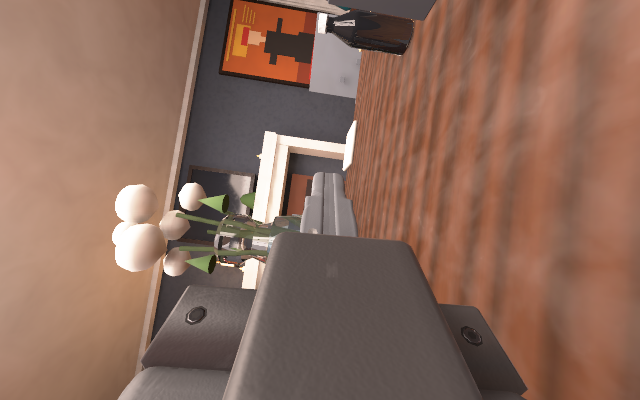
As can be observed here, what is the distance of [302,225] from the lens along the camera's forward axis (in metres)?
0.11

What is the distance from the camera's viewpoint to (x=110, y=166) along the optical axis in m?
2.14

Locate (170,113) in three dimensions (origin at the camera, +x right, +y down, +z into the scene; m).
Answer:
(-1.920, -1.111, 2.903)

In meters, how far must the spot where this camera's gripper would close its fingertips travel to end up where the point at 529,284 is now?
0.17

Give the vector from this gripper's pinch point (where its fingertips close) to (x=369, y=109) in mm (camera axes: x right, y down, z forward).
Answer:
(169, -307, 629)

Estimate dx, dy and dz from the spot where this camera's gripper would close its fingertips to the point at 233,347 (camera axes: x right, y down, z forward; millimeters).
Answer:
(-25, 45, -119)

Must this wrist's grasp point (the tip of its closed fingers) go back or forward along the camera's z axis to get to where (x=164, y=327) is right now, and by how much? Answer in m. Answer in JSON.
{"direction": "back", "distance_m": 0.116}

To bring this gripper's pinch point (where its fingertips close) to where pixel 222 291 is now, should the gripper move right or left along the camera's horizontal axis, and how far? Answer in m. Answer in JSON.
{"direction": "left", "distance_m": 0.032}

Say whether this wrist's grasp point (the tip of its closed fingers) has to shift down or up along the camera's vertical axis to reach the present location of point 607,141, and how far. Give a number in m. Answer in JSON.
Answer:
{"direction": "up", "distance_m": 0.022}

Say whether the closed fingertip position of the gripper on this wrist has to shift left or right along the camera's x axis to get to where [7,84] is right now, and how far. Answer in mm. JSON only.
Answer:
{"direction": "left", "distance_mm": 1901}

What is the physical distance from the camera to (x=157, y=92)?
8.611 ft

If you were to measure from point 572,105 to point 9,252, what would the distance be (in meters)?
2.62

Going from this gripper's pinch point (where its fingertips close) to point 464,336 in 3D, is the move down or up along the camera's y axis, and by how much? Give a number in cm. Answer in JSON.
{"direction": "down", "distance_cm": 4.6}

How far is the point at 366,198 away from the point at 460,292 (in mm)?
449

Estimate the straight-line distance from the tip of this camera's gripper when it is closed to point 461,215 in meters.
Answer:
0.18

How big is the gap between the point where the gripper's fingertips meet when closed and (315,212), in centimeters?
5.7

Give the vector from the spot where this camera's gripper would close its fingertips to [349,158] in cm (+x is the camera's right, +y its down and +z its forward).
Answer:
(12.3, -16.9, 82.0)

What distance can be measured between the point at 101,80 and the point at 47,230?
1.29 metres

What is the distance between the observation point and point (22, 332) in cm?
161.7

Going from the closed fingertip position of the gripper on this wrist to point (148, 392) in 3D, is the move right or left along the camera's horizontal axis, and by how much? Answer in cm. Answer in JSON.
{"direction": "left", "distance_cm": 3.7}
